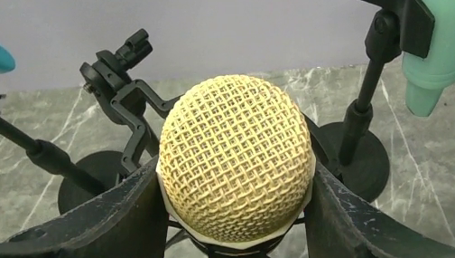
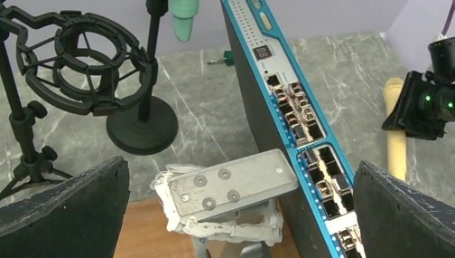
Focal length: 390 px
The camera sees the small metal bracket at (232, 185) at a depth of 305 mm.
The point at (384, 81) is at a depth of 847 mm.
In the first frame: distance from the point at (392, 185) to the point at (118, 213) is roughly 425 mm
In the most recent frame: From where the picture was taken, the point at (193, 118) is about 668 mm away.
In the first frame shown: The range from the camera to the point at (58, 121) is 560 mm.
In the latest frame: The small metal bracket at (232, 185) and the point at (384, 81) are 661 mm apart.
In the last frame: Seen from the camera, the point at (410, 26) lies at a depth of 908 mm.
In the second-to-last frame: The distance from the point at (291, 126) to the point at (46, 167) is 325 mm.
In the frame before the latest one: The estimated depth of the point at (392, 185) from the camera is 452 mm.
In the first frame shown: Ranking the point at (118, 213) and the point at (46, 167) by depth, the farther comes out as the point at (46, 167).
